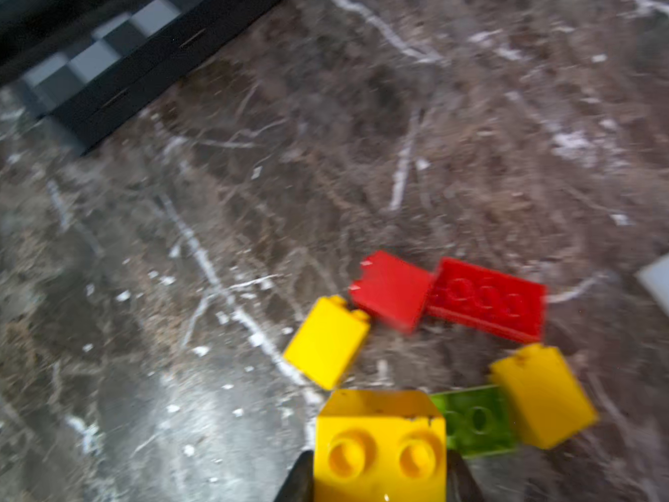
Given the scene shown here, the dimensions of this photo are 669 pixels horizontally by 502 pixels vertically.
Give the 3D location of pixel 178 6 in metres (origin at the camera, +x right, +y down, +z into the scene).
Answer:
(-0.116, -0.173, 0.286)

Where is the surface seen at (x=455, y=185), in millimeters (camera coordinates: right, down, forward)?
(90, -44, 242)

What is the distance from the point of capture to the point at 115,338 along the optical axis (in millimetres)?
240

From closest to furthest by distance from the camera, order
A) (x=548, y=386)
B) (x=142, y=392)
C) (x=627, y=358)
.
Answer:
1. (x=548, y=386)
2. (x=627, y=358)
3. (x=142, y=392)

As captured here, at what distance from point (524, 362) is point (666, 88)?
0.816 feet

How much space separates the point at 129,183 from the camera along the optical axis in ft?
0.927

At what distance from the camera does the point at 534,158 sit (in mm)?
239

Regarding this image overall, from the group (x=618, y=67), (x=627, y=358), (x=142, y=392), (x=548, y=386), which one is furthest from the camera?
(x=618, y=67)

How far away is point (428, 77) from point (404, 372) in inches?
8.58

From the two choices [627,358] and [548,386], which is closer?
[548,386]

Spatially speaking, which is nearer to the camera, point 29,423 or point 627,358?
point 627,358

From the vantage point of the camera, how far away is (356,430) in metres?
0.086

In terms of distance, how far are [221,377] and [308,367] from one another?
7.0 cm

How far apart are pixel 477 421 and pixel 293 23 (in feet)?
1.083

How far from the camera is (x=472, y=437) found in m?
0.168

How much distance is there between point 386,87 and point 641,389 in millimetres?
265

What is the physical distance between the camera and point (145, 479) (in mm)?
207

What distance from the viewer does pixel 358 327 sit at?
0.610ft

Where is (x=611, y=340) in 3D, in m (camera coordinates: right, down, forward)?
(0.174, 0.052, 0.189)

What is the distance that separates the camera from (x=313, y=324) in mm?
190

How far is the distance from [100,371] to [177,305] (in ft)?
0.194

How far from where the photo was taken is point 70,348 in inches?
9.56

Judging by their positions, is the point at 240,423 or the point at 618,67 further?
the point at 618,67
